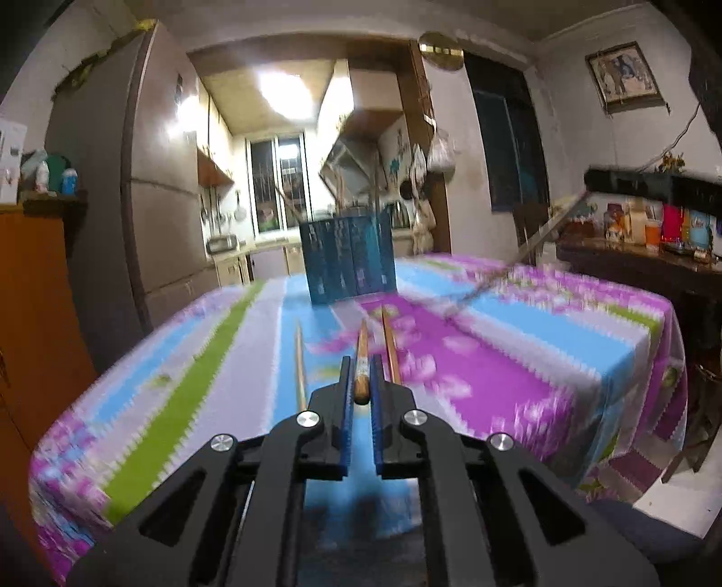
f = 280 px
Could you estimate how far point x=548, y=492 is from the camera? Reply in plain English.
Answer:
Along the camera's viewing axis, point x=548, y=492 is 4.4 centimeters out.
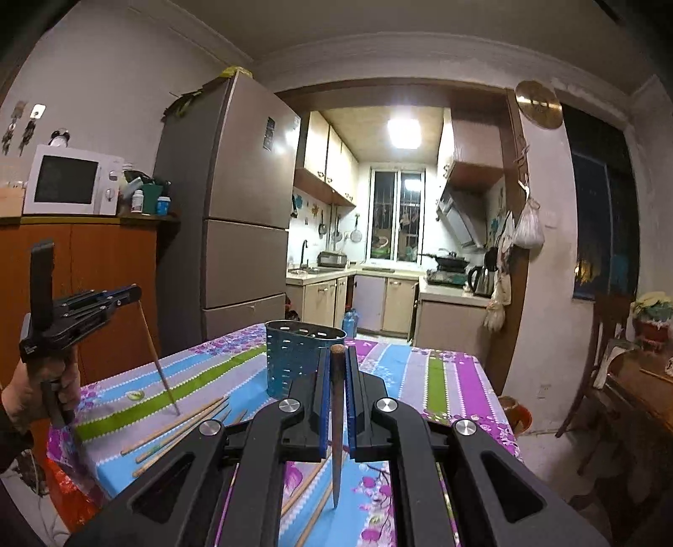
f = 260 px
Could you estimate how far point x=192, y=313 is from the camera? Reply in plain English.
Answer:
Along the camera's viewing axis, point x=192, y=313 is 94.5 centimeters out.
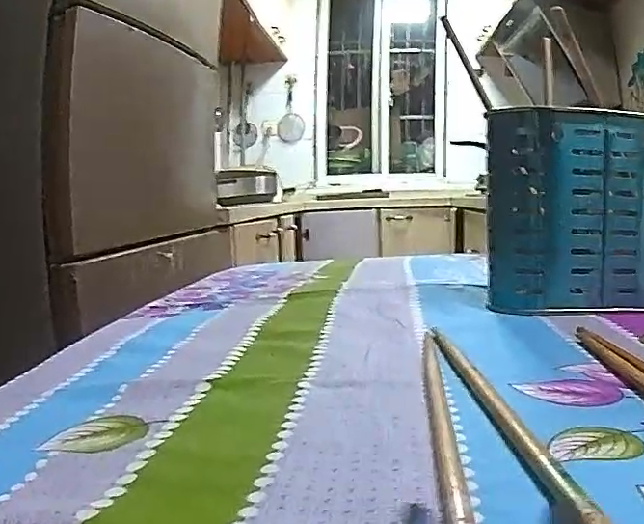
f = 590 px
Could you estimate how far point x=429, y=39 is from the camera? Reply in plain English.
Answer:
Along the camera's viewing axis, point x=429, y=39 is 353.2 centimeters out.
